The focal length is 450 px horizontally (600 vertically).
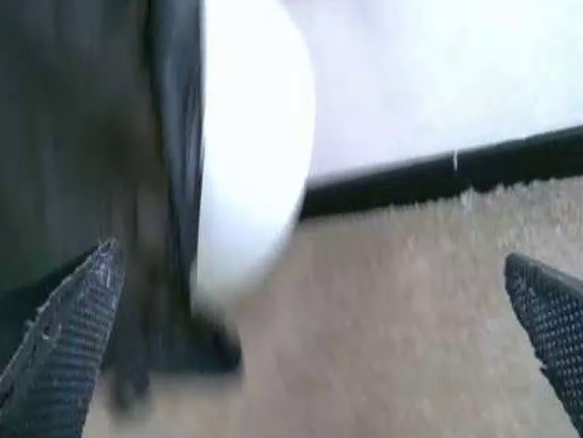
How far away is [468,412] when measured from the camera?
0.449 m

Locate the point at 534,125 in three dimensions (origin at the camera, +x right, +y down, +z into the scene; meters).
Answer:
(0.281, -0.081, 0.544)

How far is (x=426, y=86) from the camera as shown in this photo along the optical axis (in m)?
0.534

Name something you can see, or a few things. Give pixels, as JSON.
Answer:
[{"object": "white trash bin", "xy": [253, 123]}]

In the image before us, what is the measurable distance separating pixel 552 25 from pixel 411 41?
136mm

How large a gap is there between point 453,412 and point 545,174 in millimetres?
270

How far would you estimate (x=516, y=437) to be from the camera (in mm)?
421

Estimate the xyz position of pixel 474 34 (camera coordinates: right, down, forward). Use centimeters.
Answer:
(19.1, -14.5, 49.3)

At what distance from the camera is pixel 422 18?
48.9 centimetres

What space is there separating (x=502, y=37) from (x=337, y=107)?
18.4 cm

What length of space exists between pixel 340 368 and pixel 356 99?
244 millimetres

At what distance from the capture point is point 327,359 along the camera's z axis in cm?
53.4

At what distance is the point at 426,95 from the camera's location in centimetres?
54.1

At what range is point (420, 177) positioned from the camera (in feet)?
1.990

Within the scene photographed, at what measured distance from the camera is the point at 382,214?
2.098 ft
